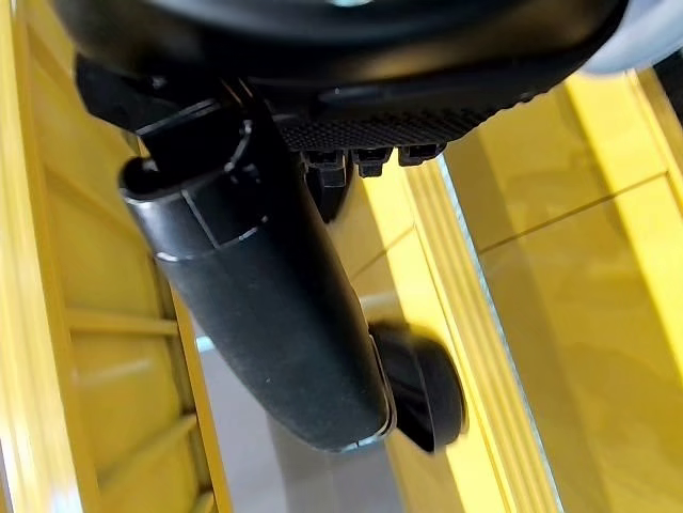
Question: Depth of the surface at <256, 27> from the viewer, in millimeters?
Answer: Estimated at 41 millimeters.

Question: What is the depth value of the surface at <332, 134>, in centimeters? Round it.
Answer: Looks like 7 centimeters.

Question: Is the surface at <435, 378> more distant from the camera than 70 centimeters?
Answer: Nope.

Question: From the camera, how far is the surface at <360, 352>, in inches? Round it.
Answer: Its depth is about 3 inches.

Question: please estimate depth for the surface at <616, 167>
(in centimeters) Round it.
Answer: 49 centimeters or so.

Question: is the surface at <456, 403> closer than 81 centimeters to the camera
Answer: Yep.

